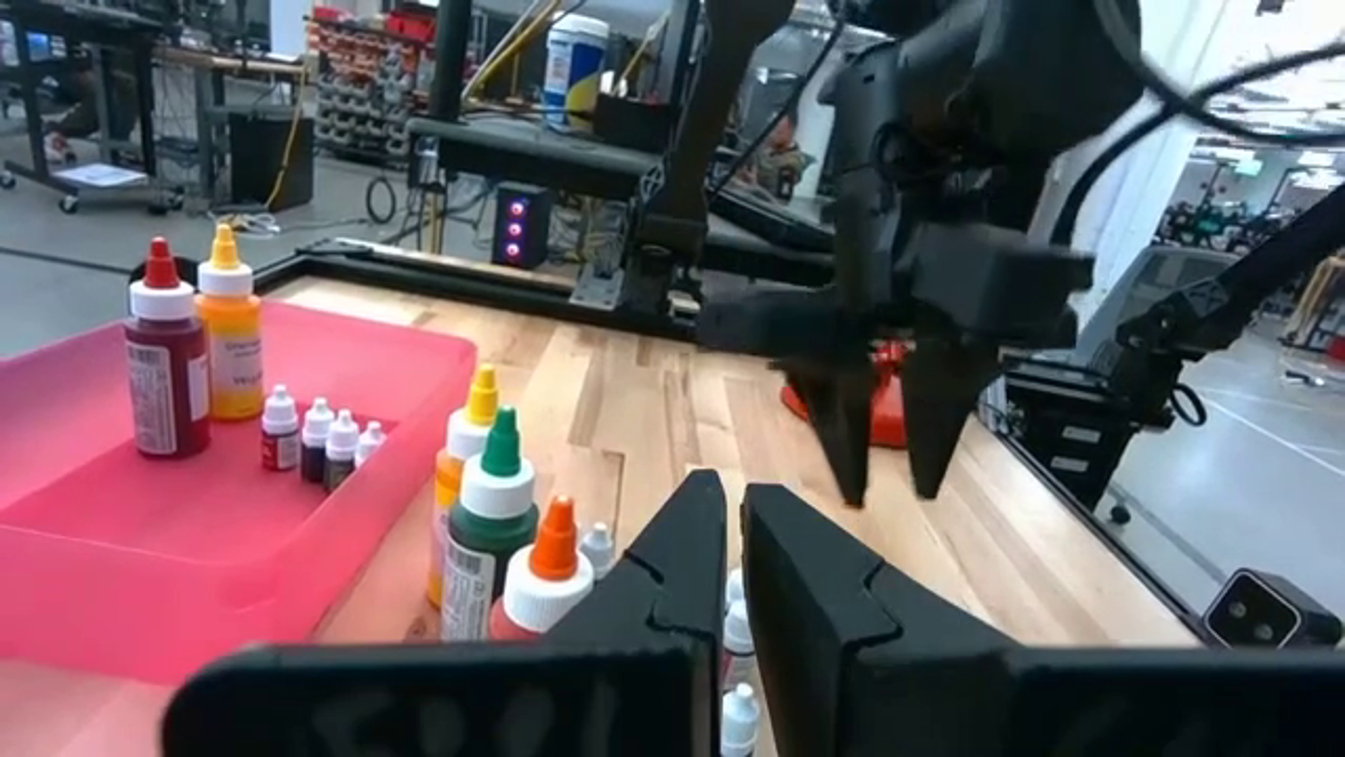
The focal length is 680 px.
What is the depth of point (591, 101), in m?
1.255
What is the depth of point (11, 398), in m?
0.354
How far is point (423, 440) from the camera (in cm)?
38.4
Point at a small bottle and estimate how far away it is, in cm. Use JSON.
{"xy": [164, 335], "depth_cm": 36.5}
